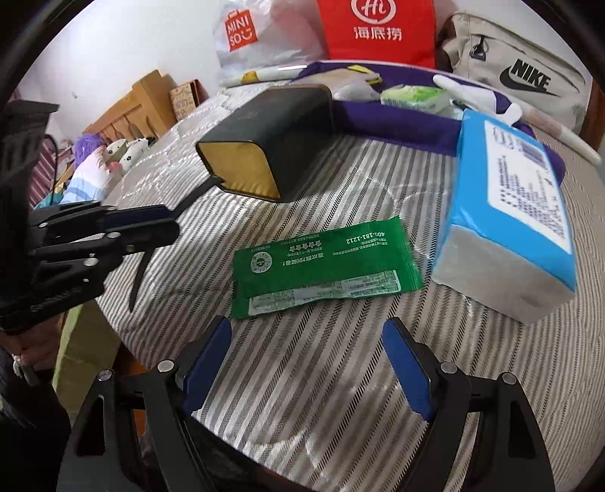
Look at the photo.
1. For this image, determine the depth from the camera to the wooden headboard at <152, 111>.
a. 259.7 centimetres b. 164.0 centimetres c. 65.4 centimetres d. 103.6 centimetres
c
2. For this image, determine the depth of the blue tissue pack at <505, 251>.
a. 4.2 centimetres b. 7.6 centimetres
b
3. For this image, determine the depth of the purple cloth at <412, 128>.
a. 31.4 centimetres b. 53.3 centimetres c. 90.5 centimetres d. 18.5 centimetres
d
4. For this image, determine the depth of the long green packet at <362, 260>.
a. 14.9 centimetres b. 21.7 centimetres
a
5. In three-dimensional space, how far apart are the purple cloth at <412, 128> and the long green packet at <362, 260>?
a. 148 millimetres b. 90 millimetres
a
